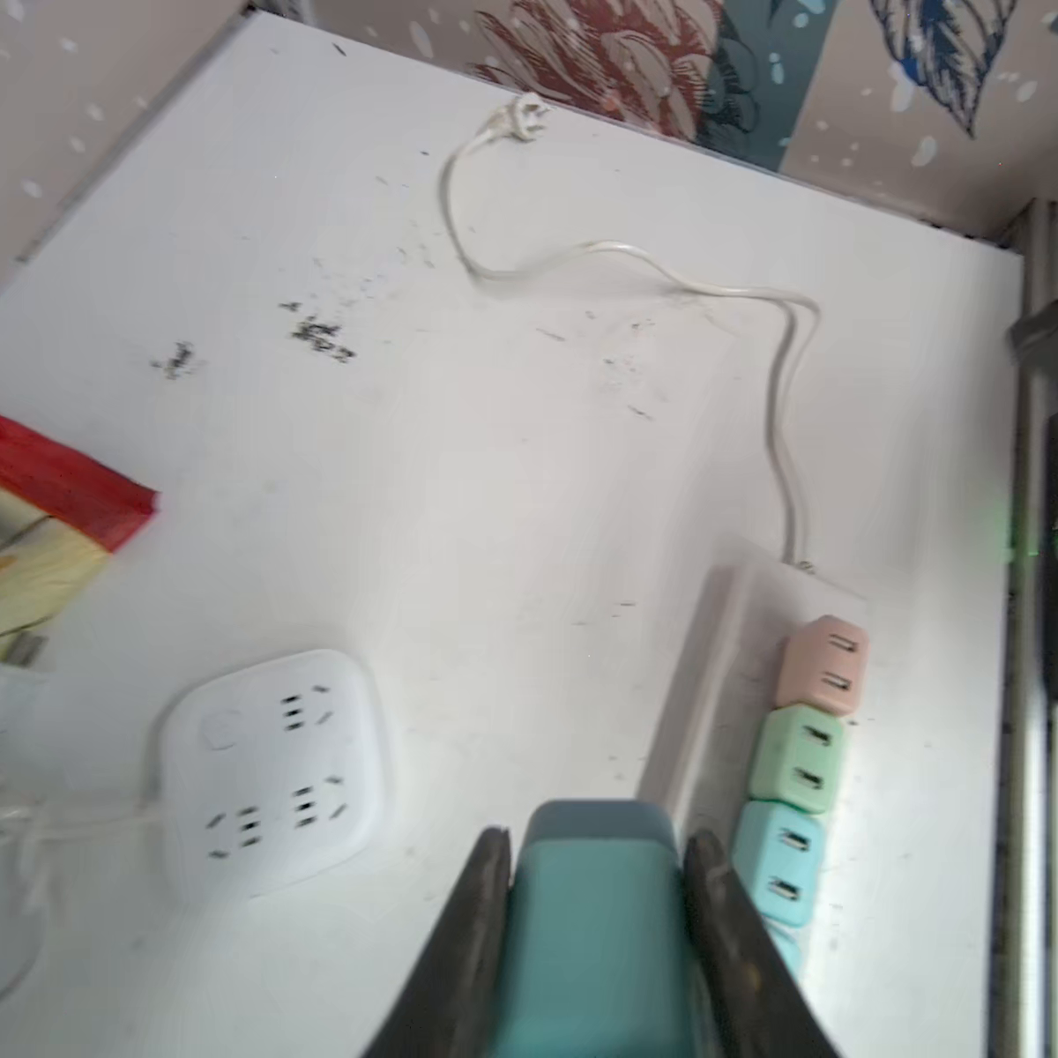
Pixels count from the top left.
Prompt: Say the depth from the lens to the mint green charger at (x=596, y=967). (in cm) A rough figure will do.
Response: 8 cm

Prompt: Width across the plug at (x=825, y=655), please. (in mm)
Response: 37 mm

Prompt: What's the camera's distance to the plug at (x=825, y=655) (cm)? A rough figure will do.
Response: 28 cm

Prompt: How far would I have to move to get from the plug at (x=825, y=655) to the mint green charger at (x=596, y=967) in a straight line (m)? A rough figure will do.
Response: 0.23 m

